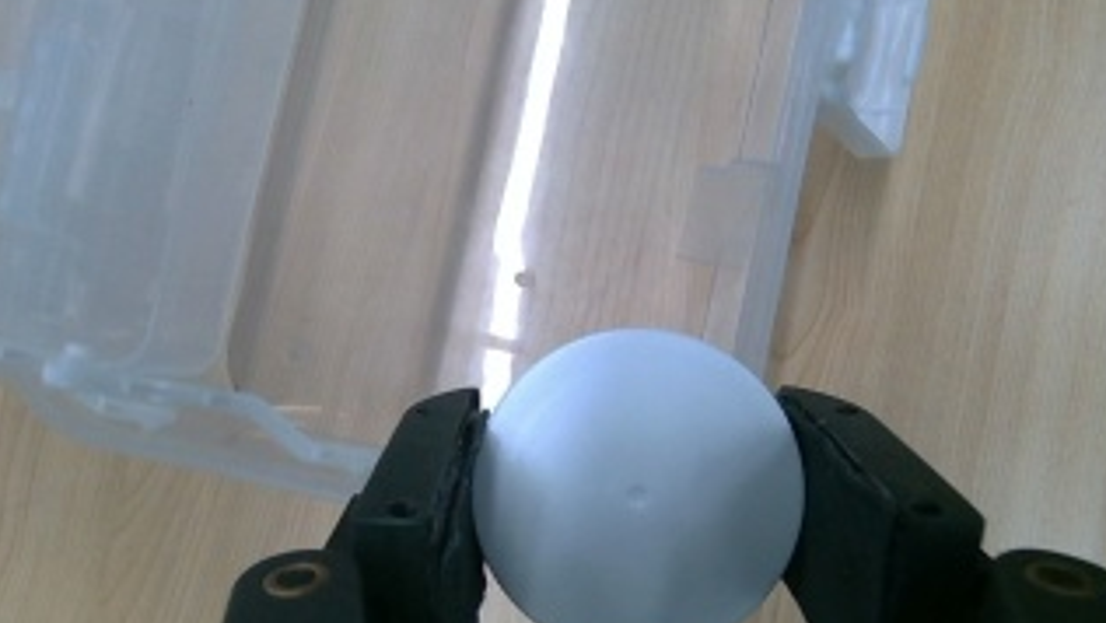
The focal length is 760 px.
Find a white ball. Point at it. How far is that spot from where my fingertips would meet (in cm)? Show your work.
Where the fingertips would meet: at (614, 456), depth ≈ 11.4 cm
White ball: at (638, 460), depth ≈ 8.5 cm
Forward = object depth - fingertip depth = 8.5 - 11.4 = -2.9 cm
Right of the fingertips ≈ 0.0 cm
Down from the fingertips ≈ -0.1 cm
Total distance = sqrt(forward^2 + right^2 + down^2) = sqrt((-2.9)^2 + 0.0^2 + (-0.1)^2) = 2.9 cm
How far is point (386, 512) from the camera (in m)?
0.075
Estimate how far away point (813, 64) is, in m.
0.190
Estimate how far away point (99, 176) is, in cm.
29.6
